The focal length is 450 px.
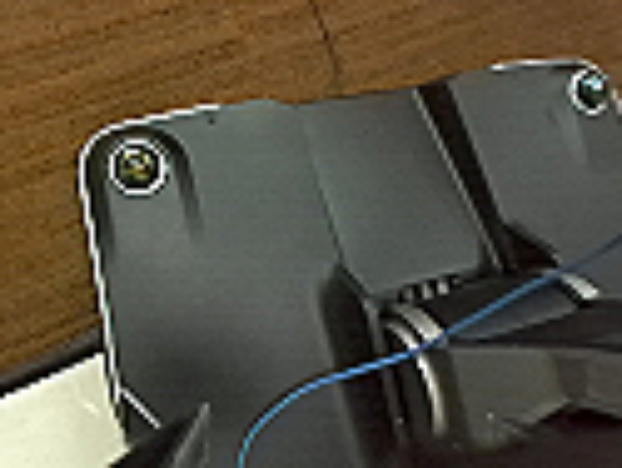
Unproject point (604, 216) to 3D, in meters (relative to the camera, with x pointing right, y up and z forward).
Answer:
(0.339, 0.020, 0.555)

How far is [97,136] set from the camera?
16.85 inches

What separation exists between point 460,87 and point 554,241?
205 millimetres

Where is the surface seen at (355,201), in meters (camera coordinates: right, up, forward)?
(0.048, 0.036, 0.504)

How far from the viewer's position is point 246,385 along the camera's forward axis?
15.75 inches

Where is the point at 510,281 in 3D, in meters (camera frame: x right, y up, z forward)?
(0.177, -0.042, 0.420)

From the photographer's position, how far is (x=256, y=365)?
0.406m

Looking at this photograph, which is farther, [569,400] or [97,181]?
[97,181]

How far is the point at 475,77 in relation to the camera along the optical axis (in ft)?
1.814

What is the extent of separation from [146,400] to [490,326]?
0.954 ft

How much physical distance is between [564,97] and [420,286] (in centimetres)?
30.9

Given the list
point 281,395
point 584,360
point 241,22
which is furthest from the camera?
point 241,22

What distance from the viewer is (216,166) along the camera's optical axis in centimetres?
44.6

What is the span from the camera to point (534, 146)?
551 mm

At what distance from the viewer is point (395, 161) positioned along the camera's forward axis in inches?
21.01

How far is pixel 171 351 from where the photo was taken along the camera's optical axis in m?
0.396

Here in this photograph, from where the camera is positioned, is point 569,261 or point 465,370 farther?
point 569,261

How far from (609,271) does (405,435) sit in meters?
0.328

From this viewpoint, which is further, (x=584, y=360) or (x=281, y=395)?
(x=281, y=395)

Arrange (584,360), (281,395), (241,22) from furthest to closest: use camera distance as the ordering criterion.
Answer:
(241,22), (281,395), (584,360)

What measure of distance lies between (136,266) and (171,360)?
3.61 inches

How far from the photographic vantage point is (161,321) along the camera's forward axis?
1.312ft

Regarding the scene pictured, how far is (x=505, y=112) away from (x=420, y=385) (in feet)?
1.165
